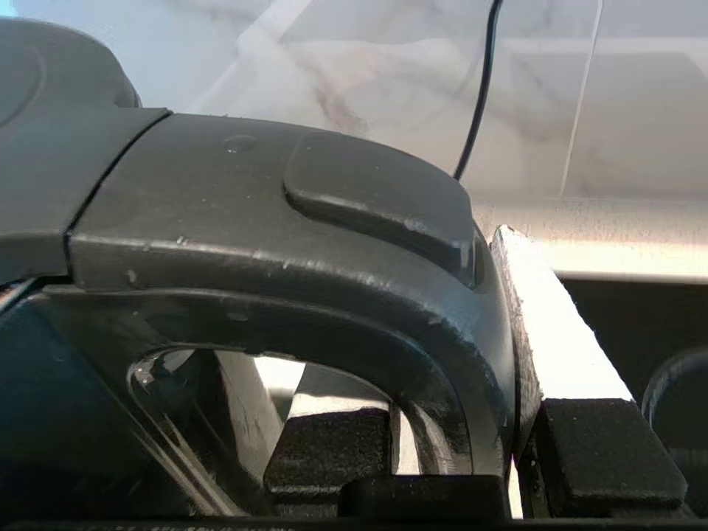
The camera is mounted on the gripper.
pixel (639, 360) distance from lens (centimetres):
37
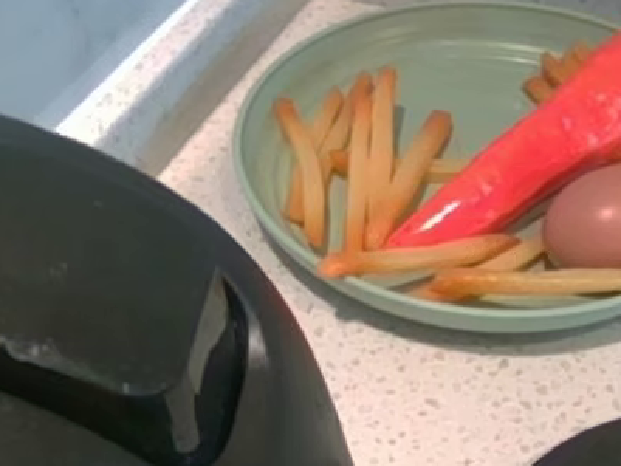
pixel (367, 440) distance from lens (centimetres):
31
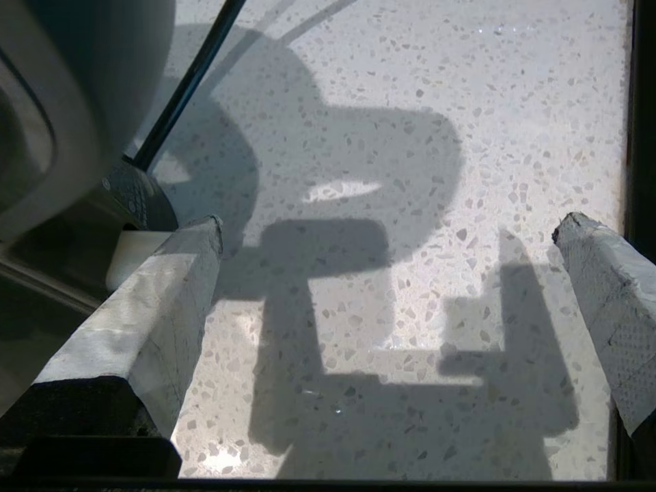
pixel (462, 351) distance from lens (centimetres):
15
